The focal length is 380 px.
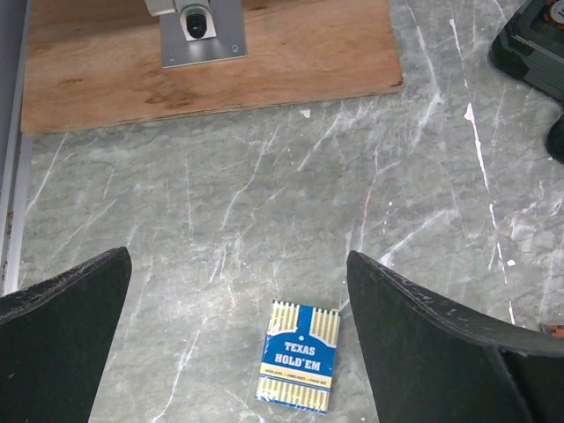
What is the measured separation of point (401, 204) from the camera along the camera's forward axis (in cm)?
40.6

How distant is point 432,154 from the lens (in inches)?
16.52

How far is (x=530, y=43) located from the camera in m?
0.393

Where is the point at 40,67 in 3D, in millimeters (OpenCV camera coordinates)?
(-294, -175, 438)

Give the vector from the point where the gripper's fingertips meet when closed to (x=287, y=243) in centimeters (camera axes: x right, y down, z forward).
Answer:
(2.3, 1.5, 24.8)

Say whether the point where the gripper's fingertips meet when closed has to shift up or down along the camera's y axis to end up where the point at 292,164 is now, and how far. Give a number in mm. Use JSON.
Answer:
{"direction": "up", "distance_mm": 70}

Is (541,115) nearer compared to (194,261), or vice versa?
(194,261)

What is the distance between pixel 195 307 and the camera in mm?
380

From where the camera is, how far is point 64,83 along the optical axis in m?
0.432

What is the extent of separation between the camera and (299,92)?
16.83 inches

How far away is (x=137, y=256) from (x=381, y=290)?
336 mm

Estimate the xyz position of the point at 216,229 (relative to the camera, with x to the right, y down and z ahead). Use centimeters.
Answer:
(-7.0, 1.9, 40.0)

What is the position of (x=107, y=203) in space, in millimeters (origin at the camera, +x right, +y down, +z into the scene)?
(-194, -9, 408)

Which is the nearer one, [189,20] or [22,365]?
[22,365]

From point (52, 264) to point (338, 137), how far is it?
342mm

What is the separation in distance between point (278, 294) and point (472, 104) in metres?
0.297

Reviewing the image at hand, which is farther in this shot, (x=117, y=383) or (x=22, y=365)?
(x=117, y=383)

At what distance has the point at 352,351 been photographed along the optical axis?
37.0 centimetres

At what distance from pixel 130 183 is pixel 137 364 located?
0.191 metres

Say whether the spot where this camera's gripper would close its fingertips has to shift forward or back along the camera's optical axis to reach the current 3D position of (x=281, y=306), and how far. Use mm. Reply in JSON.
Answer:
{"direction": "forward", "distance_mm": 212}

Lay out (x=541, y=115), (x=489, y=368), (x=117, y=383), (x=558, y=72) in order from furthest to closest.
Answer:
(x=541, y=115) > (x=558, y=72) > (x=117, y=383) > (x=489, y=368)

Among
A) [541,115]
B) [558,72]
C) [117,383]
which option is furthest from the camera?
[541,115]

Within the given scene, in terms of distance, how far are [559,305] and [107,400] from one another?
0.446 meters

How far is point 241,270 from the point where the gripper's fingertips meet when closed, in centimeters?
24.6

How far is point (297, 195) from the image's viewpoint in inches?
16.10

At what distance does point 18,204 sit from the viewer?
0.427 metres

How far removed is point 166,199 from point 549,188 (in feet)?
1.314
